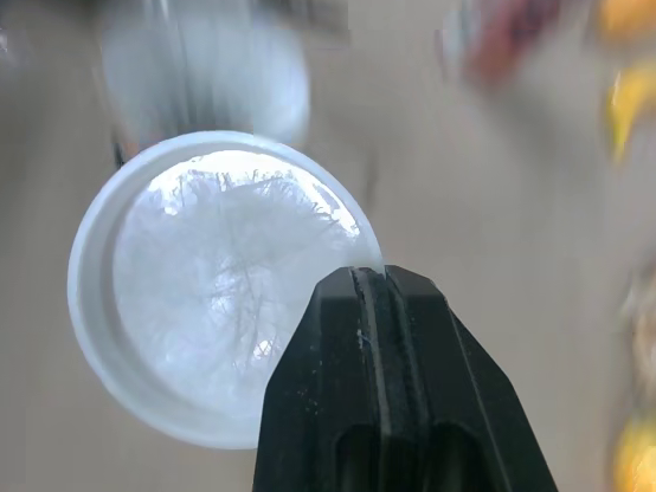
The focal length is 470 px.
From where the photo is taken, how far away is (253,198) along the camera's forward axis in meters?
0.110

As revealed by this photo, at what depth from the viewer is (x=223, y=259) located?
111 millimetres

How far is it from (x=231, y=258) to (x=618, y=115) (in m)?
0.427

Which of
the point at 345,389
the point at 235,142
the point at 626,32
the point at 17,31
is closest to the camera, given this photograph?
the point at 345,389

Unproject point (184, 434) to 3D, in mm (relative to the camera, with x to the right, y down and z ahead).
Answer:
(-32, 42, 104)

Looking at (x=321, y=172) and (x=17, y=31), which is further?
(x=17, y=31)

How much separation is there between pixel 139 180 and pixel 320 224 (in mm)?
42

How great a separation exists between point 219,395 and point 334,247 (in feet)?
0.146

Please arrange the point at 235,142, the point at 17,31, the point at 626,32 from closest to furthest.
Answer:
the point at 235,142
the point at 17,31
the point at 626,32

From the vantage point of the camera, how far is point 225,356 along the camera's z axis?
0.112 m

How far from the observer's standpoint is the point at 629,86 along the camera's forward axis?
0.412m

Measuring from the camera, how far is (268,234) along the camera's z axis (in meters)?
0.111

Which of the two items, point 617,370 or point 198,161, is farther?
point 617,370

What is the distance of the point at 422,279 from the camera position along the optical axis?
86mm

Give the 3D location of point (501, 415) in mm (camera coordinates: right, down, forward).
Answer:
(23, 22, 60)

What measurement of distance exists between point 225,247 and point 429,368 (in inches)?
2.47

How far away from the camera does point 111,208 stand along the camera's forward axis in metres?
0.102

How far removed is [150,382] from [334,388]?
0.211 ft

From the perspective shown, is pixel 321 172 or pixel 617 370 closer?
pixel 321 172

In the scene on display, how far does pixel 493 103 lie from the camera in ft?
1.191

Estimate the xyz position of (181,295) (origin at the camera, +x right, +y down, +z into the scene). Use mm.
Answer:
(-34, 12, 110)

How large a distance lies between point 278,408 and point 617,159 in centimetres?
42.7

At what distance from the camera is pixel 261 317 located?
0.112m
